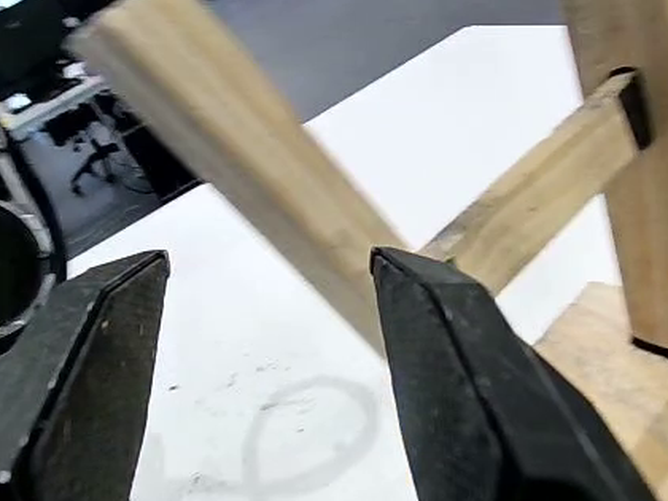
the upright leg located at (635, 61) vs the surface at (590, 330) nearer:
upright leg located at (635, 61)
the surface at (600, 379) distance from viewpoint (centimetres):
24
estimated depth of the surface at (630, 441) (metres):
0.21
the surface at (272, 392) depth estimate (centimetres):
33
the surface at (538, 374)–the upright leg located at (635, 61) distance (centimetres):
15
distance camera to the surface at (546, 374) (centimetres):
6
